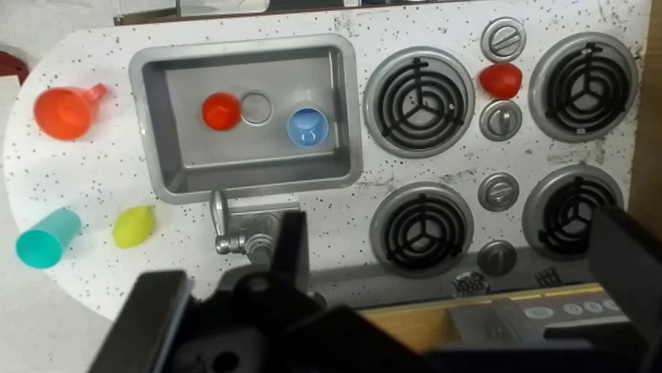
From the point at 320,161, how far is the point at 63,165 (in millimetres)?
297

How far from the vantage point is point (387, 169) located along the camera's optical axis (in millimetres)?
621

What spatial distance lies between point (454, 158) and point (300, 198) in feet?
0.624

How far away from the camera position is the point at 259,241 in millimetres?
592

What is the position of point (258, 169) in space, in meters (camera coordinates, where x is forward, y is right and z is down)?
(0.663, -0.090, -0.022)

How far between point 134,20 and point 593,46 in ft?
1.699

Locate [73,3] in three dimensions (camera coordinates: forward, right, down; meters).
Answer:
(1.060, -0.507, -0.361)

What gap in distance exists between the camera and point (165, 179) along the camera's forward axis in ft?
2.068

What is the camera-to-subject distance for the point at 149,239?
0.643m

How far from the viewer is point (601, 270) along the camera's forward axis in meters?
0.152

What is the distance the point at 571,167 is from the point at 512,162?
0.077 meters

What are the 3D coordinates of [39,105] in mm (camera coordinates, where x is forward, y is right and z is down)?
(555, -297, -83)

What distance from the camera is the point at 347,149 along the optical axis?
623 mm

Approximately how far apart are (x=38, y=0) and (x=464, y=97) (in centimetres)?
90.1

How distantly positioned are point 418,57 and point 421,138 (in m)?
0.092

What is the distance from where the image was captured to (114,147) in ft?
2.038

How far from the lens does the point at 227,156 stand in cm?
68.3

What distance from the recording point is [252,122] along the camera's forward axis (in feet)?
2.196
